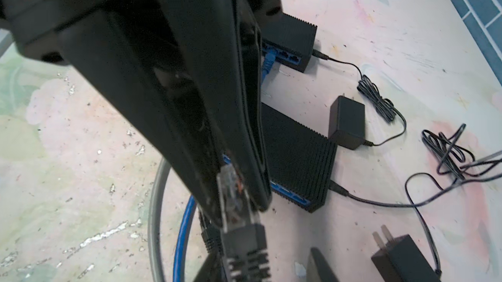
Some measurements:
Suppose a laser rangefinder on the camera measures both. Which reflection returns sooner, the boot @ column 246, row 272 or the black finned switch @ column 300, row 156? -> the boot
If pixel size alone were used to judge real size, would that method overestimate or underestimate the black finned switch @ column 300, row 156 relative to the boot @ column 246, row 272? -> underestimate
